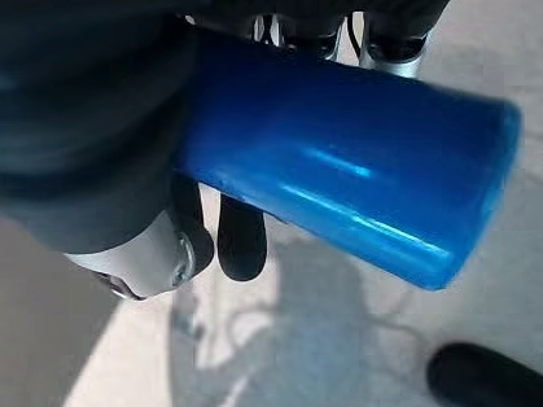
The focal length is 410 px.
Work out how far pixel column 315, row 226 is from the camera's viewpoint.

8.5 cm.

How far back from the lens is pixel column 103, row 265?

8.0 cm.

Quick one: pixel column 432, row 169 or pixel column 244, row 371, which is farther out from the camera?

Pixel column 244, row 371.

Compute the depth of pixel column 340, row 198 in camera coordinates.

7.2 cm.

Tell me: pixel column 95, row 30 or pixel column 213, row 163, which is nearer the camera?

Pixel column 95, row 30.

